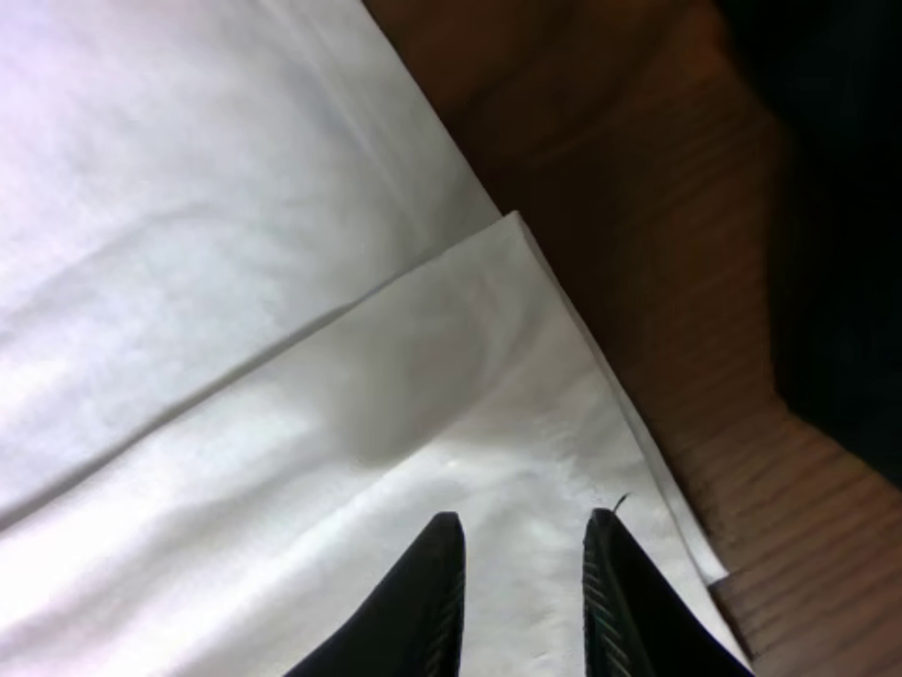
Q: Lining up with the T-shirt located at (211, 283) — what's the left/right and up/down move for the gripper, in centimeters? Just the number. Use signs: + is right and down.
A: -7.9, -2.0
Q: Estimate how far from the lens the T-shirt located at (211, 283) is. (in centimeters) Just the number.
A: 15.2
